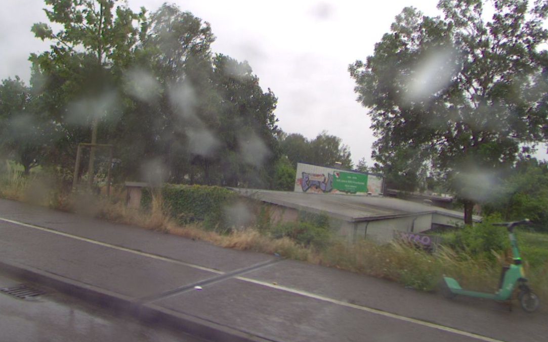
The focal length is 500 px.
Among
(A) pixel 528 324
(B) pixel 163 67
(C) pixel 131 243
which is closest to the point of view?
(A) pixel 528 324

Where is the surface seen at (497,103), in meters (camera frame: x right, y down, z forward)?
(12.46, -3.63, 30.02)

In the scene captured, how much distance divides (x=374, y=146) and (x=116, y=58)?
75.1ft

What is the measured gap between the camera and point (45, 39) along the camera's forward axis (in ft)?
39.8

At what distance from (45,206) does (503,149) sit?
2885cm

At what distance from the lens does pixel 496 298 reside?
7.09 m

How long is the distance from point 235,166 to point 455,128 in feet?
88.8

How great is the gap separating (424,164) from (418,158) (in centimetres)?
449

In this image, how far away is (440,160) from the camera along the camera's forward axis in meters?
36.8

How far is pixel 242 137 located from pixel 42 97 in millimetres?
21003

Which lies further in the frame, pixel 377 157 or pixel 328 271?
pixel 377 157

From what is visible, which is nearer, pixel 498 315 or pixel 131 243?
pixel 498 315

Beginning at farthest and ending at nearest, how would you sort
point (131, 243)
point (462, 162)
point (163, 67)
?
point (163, 67)
point (462, 162)
point (131, 243)

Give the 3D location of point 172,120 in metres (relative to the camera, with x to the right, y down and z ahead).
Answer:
(-8.67, -4.10, 41.72)

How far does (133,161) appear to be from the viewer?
135ft

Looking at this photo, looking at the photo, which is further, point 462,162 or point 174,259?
point 462,162

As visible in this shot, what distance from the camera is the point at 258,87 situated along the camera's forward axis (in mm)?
64459

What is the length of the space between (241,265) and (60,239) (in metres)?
3.02

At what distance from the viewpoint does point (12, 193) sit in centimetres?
1172

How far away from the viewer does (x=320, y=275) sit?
7.90 meters

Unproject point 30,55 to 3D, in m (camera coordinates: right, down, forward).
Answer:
(-6.03, -2.77, 11.77)

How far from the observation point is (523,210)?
19.9 m

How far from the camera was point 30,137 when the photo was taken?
54245mm
